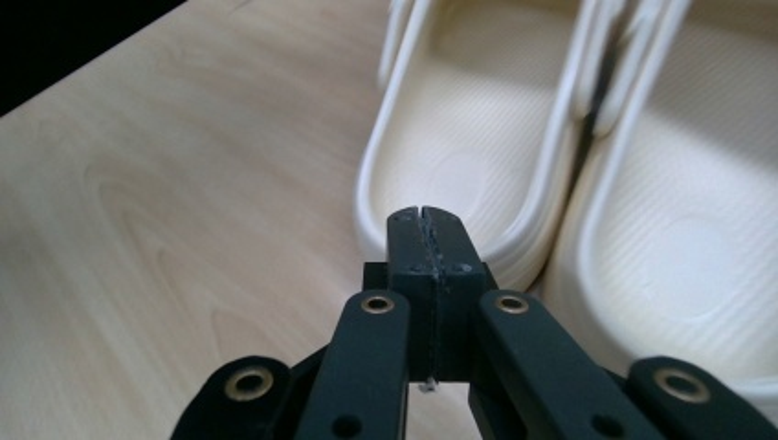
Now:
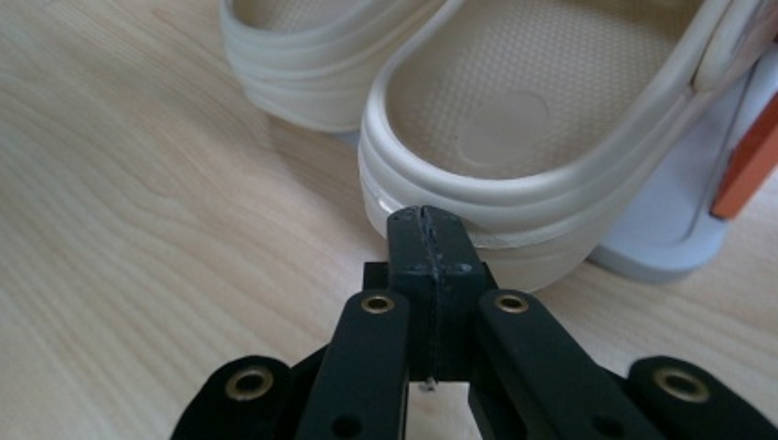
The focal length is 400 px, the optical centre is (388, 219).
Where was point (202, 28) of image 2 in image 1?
[367, 23]
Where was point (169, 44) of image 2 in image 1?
[342, 36]
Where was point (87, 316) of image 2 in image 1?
[327, 226]
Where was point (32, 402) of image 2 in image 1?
[301, 282]
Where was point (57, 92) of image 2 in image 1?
[257, 73]
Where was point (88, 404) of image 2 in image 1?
[346, 283]
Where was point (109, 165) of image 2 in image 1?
[315, 123]
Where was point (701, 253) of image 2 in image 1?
out of view
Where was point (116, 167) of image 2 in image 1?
[322, 124]
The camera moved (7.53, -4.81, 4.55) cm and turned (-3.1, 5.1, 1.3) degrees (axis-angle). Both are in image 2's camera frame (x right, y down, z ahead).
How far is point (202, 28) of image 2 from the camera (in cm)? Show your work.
Same point in image 1: (367, 23)
Lens distortion: small
Corrected for the turn = (367, 23) rotated by (3.1, -5.1, -1.3) degrees = (325, -6)
Shift in x = 325 − 202 = 123 px
Pixels from centre = 325 − 388 = -63 px
Depth = (focal length × move right − pixels from centre × move ahead) ÷ shift = (400 × 7.53 − (-63) × 4.55) ÷ 123 = (3012 − (-286.65)) ÷ 123 = 3298.65 ÷ 123 = 26.8 cm
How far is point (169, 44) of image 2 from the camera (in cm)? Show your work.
Same point in image 1: (342, 36)
Lens distortion: small
Corrected for the turn = (342, 36) rotated by (3.1, -5.1, -1.3) degrees = (299, 8)
Shift in x = 299 − 169 = 130 px
Pixels from centre = 299 − 388 = -89 px
Depth = (focal length × move right − pixels from centre × move ahead) ÷ shift = (400 × 7.53 − (-89) × 4.55) ÷ 130 = (3012 − (-404.95)) ÷ 130 = 3416.95 ÷ 130 = 26.3 cm
